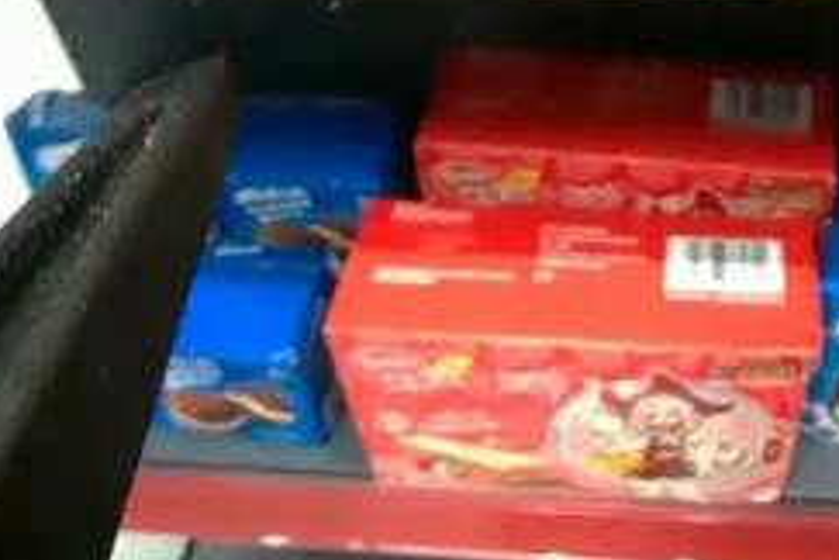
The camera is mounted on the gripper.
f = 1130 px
**Question:** Quick question, how long is the red box at (571, 347)?
**Answer:** 249 mm

**Question:** 100 mm of clearance, enough for the red box at (571, 347)?
**Answer:** nope

